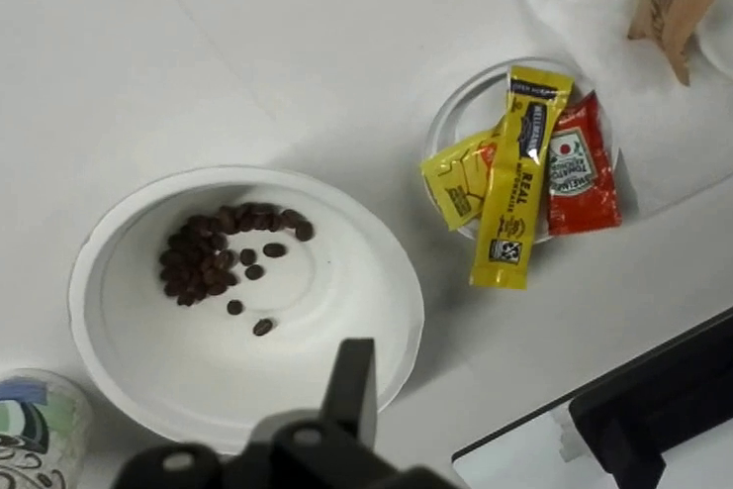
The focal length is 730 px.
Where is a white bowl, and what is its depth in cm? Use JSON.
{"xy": [195, 369], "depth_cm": 35.4}
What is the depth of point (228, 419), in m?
0.36
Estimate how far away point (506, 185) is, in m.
0.34
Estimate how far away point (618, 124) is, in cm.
33.8
